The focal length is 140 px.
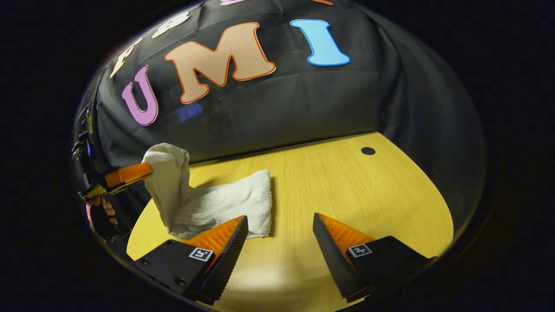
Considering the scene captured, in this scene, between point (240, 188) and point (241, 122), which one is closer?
point (240, 188)

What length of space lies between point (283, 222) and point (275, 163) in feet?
0.897

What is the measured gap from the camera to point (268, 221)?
0.917 feet

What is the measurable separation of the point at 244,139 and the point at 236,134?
4.0 centimetres

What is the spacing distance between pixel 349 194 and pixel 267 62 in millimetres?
520

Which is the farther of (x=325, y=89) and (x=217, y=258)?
(x=325, y=89)

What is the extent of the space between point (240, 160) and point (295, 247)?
459 millimetres

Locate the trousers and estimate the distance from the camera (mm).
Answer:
(217,203), 335 mm

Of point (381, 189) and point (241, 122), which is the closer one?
point (381, 189)

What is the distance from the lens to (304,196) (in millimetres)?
356

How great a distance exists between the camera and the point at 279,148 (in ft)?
1.996

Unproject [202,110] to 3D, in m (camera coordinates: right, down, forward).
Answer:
(-0.281, -0.209, 0.438)

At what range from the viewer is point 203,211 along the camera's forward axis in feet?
1.037

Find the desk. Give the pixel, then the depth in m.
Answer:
[347,182], 0.355 m

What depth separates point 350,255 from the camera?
0.062 metres

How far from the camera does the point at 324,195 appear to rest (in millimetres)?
340

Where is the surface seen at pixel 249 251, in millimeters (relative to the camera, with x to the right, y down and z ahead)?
(-62, 231, 244)

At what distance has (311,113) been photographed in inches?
18.50

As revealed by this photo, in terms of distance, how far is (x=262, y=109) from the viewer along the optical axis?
1.521 feet
